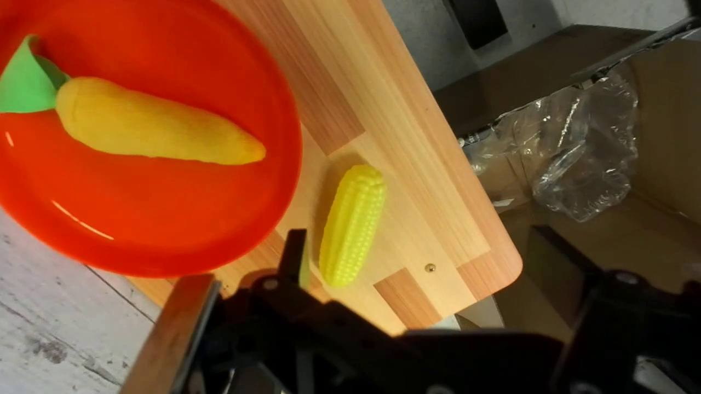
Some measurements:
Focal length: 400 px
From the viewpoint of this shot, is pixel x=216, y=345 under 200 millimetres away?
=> yes
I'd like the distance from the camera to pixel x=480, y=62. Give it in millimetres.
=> Roughly 820 millimetres.
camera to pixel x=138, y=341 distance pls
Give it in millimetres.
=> It's roughly 274 millimetres from the lens.
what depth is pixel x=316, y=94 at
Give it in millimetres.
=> 242 millimetres or so.
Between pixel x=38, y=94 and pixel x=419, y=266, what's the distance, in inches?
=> Approximately 10.0 inches.
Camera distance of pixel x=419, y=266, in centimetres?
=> 30.1 centimetres.
